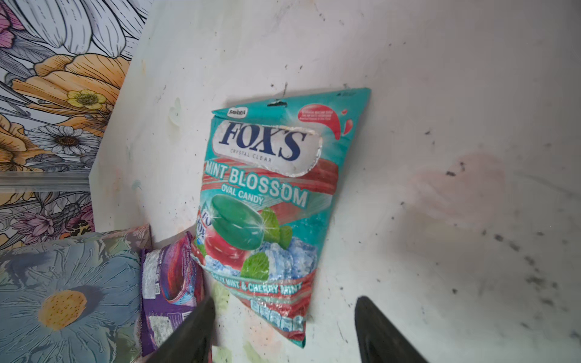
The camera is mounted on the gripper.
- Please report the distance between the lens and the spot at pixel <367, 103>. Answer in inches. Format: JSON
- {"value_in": 4.7}
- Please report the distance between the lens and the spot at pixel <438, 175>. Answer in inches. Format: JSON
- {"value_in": 3.9}
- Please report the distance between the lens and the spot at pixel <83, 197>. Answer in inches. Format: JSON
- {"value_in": 25.7}
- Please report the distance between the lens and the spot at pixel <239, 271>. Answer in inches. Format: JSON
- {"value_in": 5.7}
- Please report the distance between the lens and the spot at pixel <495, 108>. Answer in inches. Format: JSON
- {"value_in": 3.4}
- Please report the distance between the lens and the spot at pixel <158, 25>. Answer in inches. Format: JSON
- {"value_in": 11.3}
